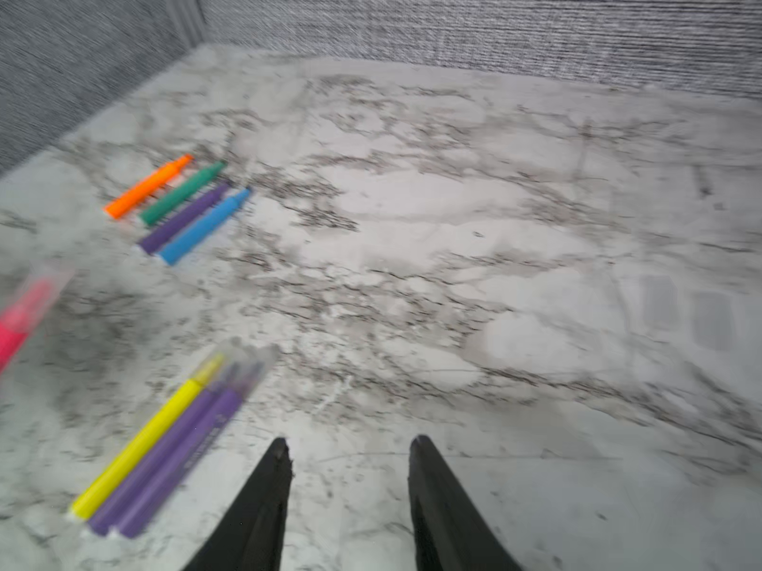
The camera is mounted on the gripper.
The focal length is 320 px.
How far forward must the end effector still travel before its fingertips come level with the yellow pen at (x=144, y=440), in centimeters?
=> The along-axis distance from the fingertips to the yellow pen at (x=144, y=440) works out to 8.4 cm.
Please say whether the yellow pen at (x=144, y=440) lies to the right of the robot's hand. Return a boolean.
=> false
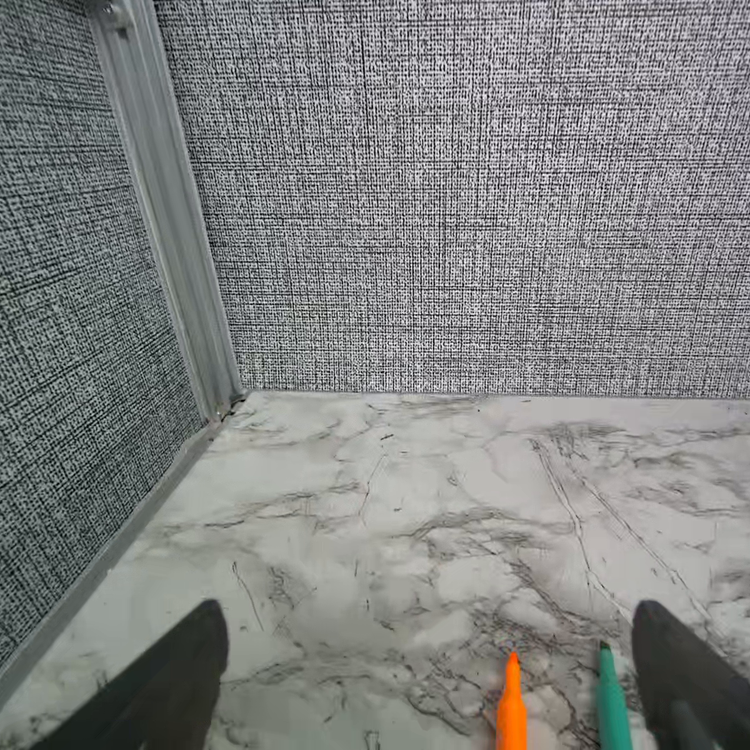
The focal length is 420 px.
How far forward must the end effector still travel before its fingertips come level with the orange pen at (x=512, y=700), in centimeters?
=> The along-axis distance from the fingertips to the orange pen at (x=512, y=700) works out to 6.3 cm.
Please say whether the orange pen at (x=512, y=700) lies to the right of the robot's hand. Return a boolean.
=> true
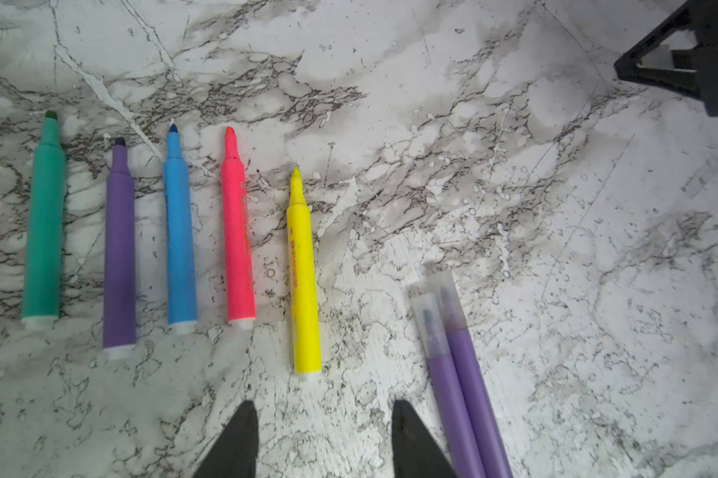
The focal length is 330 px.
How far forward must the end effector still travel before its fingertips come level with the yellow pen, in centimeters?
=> The along-axis distance from the fingertips to the yellow pen works out to 10.0 cm.
